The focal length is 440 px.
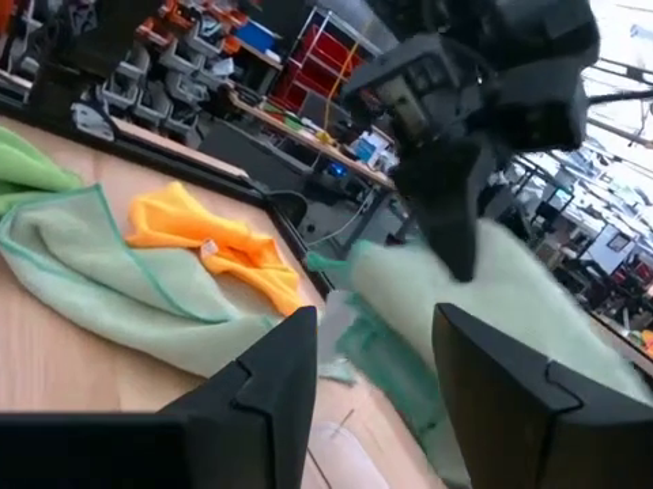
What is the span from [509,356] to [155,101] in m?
2.48

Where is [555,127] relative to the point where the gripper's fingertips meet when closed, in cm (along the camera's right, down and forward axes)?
(12.9, -9.1, 15.8)

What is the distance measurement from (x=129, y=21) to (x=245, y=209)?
325mm

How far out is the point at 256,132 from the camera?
8.069 feet

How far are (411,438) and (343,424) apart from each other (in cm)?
9.0

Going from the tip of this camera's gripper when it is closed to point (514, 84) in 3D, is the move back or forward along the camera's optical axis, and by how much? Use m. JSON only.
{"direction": "forward", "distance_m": 0.164}

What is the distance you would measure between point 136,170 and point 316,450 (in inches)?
18.95

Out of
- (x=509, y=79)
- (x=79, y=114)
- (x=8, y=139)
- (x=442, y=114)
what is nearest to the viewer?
(x=442, y=114)

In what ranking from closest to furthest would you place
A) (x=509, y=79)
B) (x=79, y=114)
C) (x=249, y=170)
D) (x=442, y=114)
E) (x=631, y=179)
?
(x=442, y=114) < (x=509, y=79) < (x=79, y=114) < (x=249, y=170) < (x=631, y=179)

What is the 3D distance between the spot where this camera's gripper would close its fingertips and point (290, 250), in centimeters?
61.5

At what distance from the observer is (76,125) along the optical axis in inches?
24.26

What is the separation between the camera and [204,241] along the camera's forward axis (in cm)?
48.1

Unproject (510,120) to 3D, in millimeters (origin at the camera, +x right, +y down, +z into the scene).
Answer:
(116, -78, 275)

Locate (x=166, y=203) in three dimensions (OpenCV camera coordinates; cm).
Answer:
(-17.5, -4.5, 48.5)

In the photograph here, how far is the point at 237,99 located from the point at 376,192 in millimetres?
1659

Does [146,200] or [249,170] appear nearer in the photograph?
[146,200]

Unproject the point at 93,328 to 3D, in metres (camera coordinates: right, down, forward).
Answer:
(-0.181, 0.065, 0.342)

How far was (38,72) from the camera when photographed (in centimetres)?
56.6

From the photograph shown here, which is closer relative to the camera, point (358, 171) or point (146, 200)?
point (146, 200)

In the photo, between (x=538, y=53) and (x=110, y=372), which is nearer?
(x=538, y=53)

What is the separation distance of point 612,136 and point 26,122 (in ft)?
17.22

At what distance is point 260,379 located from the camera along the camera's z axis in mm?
68

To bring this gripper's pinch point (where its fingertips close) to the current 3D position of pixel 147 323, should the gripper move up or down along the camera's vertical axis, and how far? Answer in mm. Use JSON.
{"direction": "down", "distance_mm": 47}

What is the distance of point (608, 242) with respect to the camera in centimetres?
429.3

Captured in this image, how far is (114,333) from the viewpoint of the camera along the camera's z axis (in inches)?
13.54

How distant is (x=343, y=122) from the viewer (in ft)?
10.27

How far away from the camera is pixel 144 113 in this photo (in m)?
2.23
